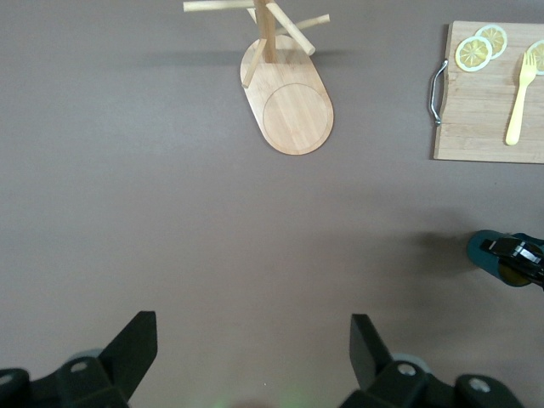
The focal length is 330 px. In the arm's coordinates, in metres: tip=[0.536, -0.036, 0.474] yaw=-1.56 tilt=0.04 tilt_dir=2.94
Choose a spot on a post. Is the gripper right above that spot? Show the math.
Post: pixel (265, 19)
Spot straight below the gripper: (271, 208)
Gap right in the picture ~ 0.003 m
Gap up in the picture ~ 0.260 m
Picture right, in the arm's axes = (cos(yaw), sin(yaw)) = (cos(-1.56), sin(-1.56)) = (0.011, -1.000)
Picture up, in the arm's axes = (-sin(yaw), cos(yaw)) = (1.000, 0.011)
Move = gap right * picture right + gap up * picture up = 0.003 * (0.011, -1.000) + 0.260 * (1.000, 0.011) = (0.260, 0.000) m
Target = tip + move = (0.536, -0.036) + (0.260, 0.000) = (0.796, -0.036) m
Distance to move = sqrt(0.260**2 + 0.000**2) = 0.260 m
Lined up (within 0.02 m)? 0.260 >= 0.02, so no
